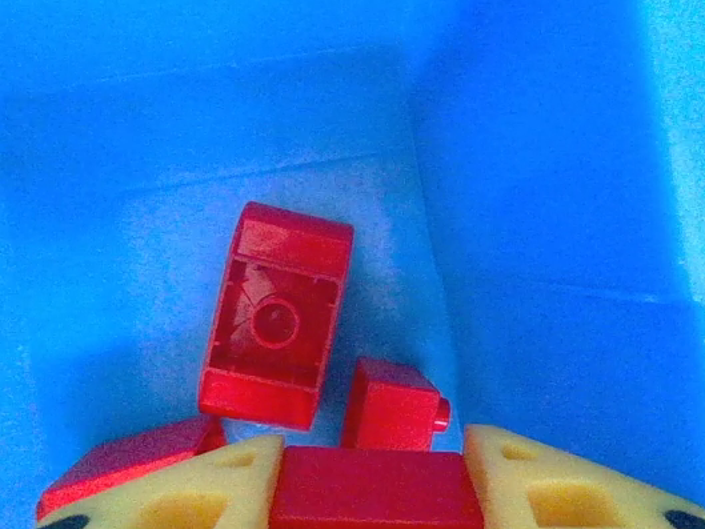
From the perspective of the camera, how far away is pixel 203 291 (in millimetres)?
158

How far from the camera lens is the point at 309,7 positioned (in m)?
0.140

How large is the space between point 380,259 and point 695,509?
0.357 feet

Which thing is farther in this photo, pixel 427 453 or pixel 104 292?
pixel 104 292

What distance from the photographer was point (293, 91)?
0.159m

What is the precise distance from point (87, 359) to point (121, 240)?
0.121 feet

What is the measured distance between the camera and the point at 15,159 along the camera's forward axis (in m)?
0.153

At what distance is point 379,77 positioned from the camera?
0.525 feet

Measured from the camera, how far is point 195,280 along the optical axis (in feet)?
0.518

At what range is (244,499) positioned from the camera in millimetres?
67

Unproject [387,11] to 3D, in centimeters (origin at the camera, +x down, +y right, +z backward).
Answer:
(-7.1, 1.0, -14.5)

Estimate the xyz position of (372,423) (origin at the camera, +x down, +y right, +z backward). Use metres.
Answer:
(0.041, 0.005, -0.136)

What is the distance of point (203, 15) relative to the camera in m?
0.136

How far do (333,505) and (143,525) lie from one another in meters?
0.024

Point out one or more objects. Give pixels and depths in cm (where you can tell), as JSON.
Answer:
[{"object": "tray", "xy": [557, 159]}, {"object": "red lego", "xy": [375, 517], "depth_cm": 6.7}]

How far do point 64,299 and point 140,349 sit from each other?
2.7 centimetres

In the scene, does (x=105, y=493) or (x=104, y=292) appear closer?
(x=105, y=493)
